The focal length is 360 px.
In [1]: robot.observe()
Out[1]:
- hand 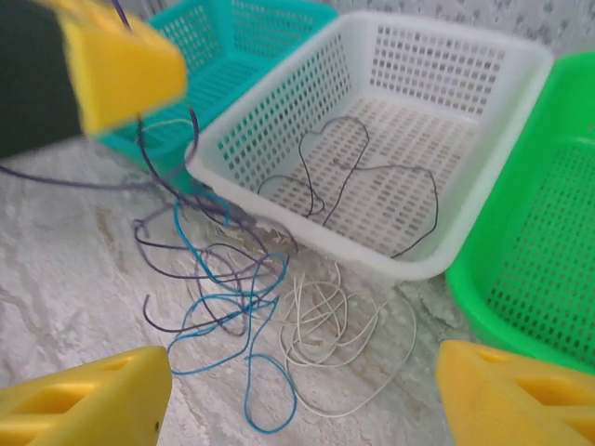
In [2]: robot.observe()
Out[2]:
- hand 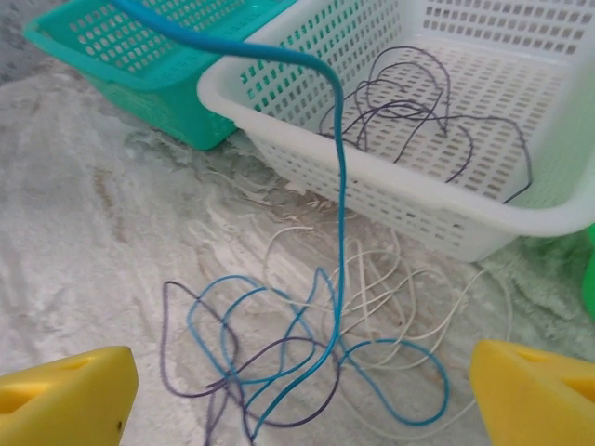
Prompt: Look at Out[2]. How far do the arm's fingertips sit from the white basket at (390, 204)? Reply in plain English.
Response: About 16.7 cm straight-line.

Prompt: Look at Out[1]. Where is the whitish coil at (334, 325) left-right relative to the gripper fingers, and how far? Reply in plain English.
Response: Something like 3.4 cm to the right.

